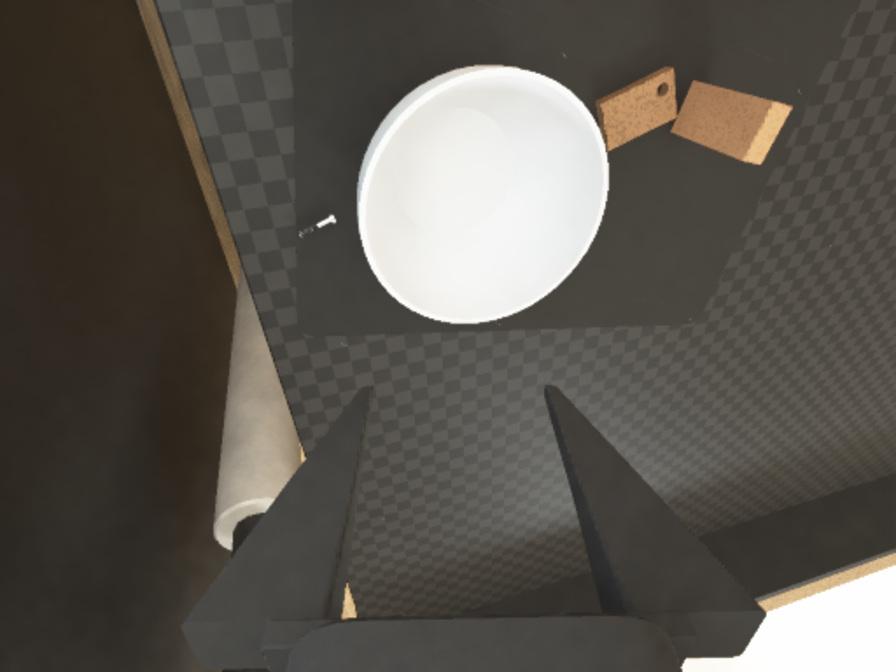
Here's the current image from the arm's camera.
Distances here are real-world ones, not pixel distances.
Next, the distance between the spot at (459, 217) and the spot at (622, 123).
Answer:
14.5 centimeters
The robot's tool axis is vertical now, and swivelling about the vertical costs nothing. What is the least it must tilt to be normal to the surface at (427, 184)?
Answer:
0 deg
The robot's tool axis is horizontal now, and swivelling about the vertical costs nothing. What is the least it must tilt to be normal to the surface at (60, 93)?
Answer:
0 deg
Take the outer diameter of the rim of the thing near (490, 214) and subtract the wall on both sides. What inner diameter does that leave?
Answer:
15.6 centimeters
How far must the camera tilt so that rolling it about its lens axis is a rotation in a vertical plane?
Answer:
51 deg
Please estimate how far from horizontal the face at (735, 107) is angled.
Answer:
90 deg
